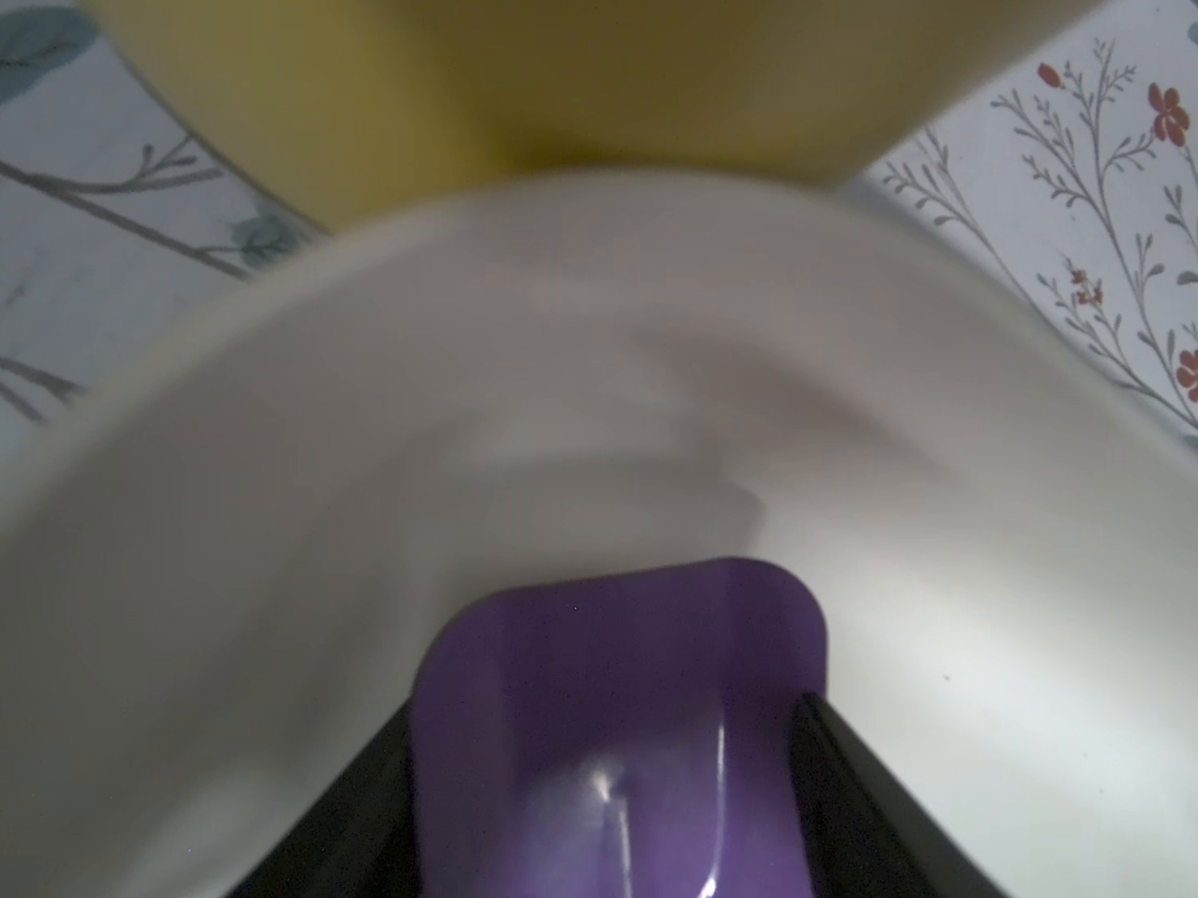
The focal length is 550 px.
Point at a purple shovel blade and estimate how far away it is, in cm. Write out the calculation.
Pixel: (606, 791)
Edges: (411, 728), (790, 728)
Apparent size = 790 - 411 = 379 px
True size ≈ 5.4 cm
Depth = focal length × true size / apparent size = 550 × 5.4 / 379 = 7.8 cm
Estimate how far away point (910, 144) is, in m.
0.14
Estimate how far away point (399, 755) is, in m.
0.08
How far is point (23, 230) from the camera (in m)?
0.09
